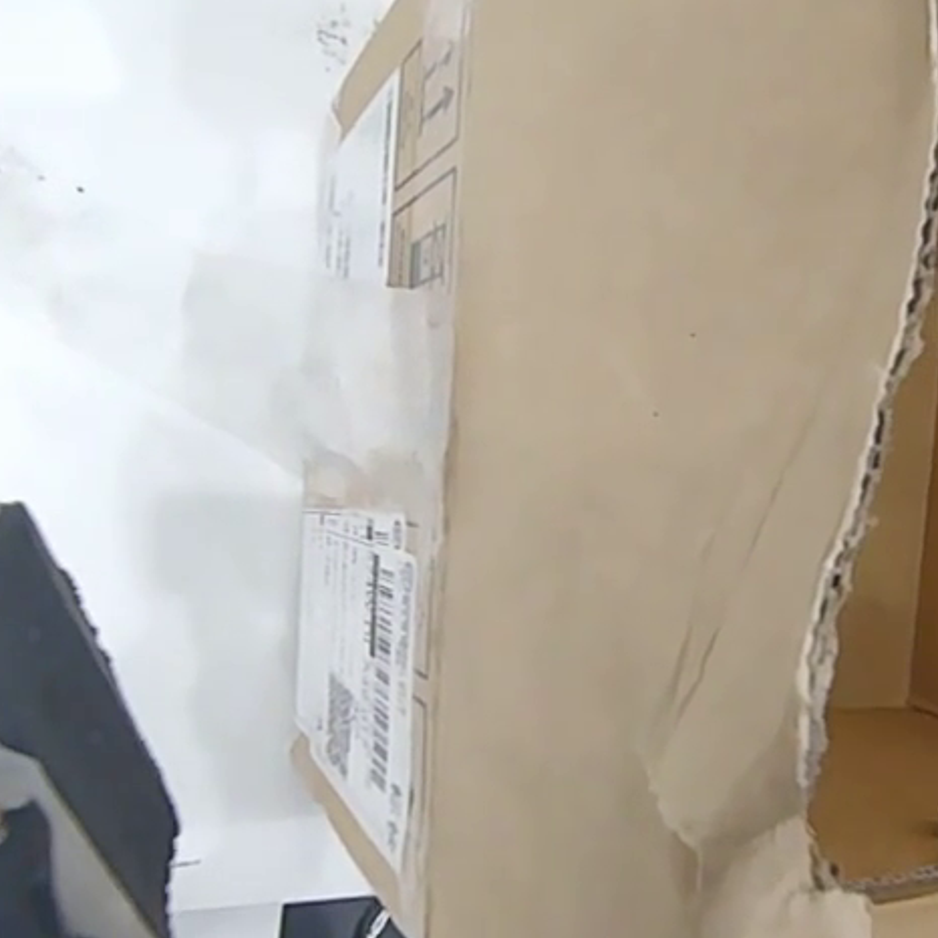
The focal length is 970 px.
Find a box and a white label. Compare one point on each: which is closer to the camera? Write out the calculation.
Box: pixel (830, 220), depth: about 9.6 cm
White label: pixel (355, 590), depth: about 26.3 cm
Comparison: 9.6 < 26.3
Answer: box
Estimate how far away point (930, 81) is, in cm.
8.6
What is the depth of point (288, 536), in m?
0.344
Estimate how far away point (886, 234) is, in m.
0.090
